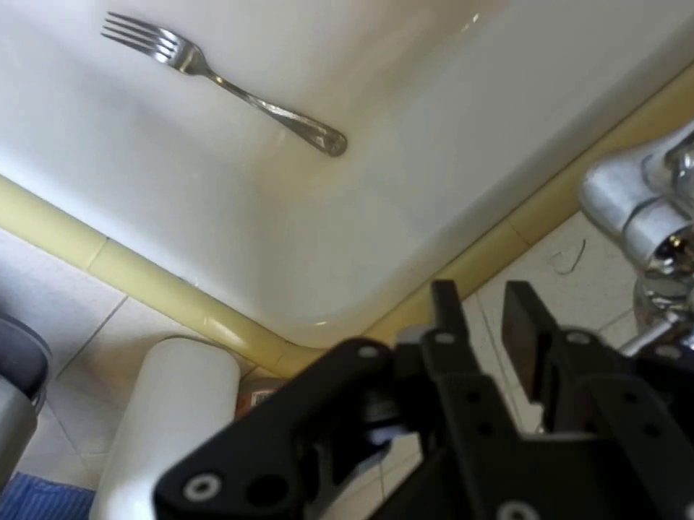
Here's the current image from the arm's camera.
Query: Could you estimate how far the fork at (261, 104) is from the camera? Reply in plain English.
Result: Looks like 46.9 cm.
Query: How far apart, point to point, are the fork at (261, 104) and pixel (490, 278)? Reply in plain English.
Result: Best guess: 24.9 cm.
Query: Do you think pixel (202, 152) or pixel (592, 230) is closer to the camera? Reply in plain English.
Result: Pixel (592, 230), by the look of it.
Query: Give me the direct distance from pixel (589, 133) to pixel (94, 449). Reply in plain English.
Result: I get 47.4 cm.
